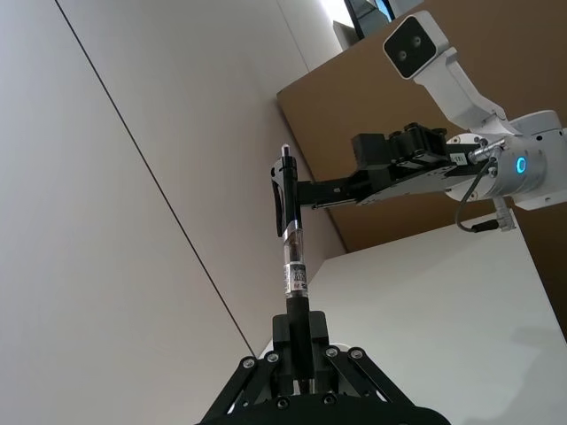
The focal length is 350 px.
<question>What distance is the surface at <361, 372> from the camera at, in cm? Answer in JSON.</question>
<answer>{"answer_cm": 14.5}</answer>
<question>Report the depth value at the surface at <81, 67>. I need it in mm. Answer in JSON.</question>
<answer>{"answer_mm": 573}</answer>
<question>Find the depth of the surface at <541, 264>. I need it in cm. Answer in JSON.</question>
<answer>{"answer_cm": 87.9}</answer>
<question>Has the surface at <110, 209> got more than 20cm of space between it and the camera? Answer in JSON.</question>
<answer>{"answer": true}</answer>
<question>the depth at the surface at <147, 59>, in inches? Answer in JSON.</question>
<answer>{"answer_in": 27.6}</answer>
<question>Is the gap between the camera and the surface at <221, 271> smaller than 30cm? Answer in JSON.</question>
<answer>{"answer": false}</answer>
